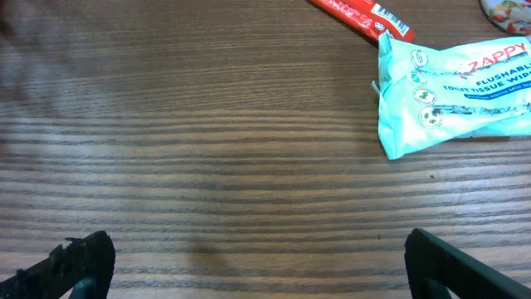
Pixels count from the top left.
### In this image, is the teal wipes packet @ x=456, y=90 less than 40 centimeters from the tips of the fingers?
Yes

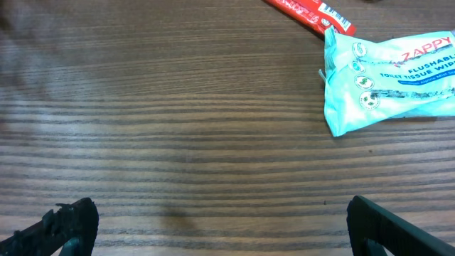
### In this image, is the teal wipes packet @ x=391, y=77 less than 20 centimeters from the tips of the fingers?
Yes

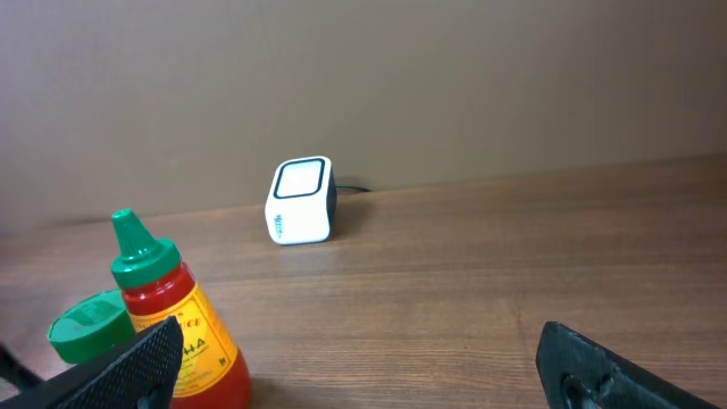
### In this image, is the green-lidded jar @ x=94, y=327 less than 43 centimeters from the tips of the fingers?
Yes

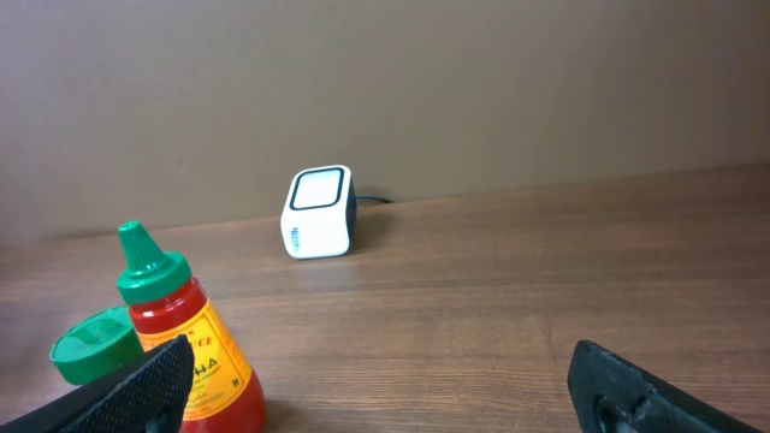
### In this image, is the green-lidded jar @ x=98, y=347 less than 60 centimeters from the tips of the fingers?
Yes

